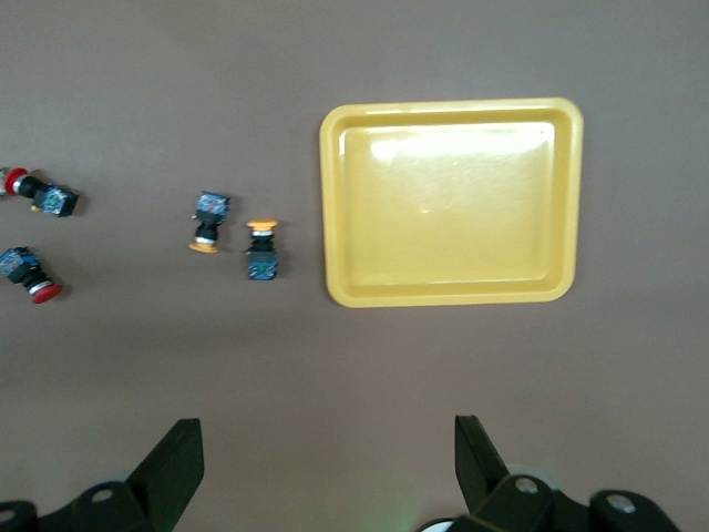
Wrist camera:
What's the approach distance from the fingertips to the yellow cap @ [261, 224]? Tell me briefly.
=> 41.6 cm more.
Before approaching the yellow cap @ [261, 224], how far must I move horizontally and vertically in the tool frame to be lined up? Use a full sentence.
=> It's 11.1 cm to the left and 7.0 cm up in the gripper's frame.
